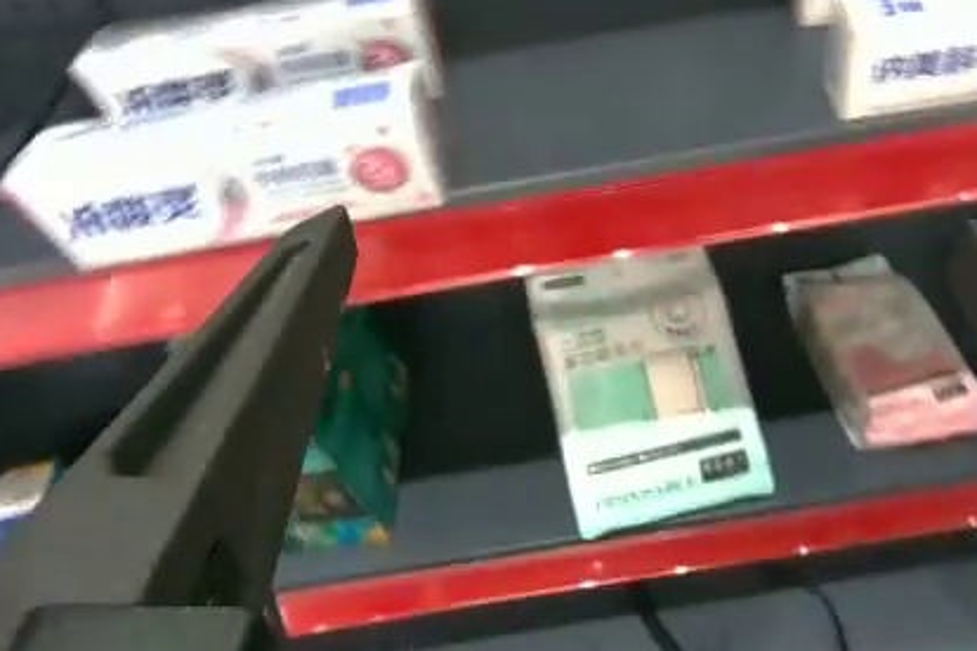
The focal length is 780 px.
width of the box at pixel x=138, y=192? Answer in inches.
2.5 inches

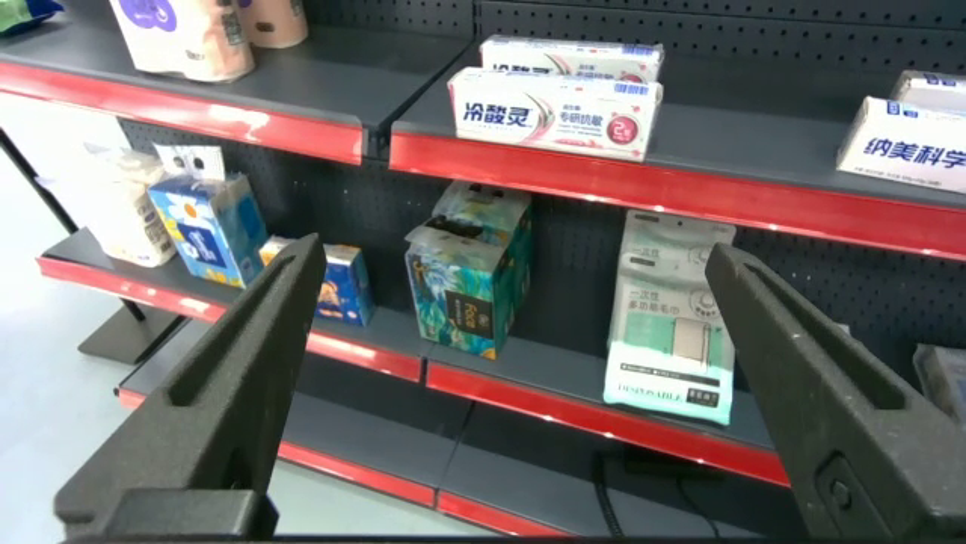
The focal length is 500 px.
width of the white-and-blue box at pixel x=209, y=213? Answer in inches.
6.1 inches

